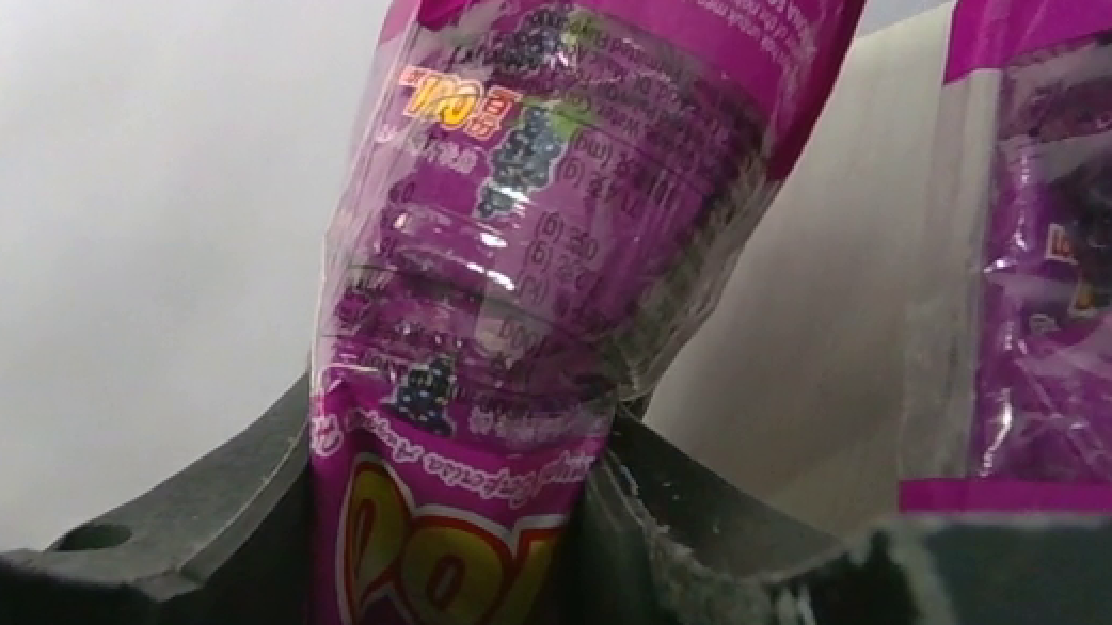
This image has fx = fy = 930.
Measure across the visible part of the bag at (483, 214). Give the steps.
Real span: about 4.3 cm
Opposite edges: (353, 166), (713, 300)
Apparent span = sqrt((713 - 353)^2 + (300 - 166)^2) = 384 px
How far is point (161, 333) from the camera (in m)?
0.439
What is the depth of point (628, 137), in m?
0.091
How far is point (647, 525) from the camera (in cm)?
7.6
